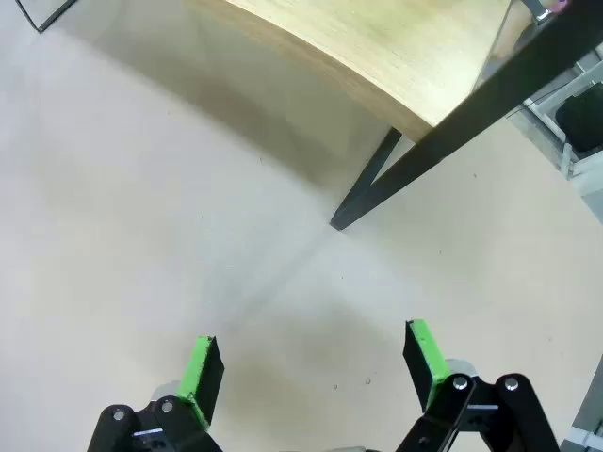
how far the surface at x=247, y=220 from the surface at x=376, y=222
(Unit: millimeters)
102 mm
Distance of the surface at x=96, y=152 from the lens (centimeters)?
24.6 cm
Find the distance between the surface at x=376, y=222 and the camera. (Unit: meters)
0.268 m
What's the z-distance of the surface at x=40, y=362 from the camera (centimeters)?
21.2 cm
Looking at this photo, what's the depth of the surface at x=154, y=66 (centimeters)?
26.4 cm
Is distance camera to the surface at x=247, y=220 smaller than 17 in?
yes
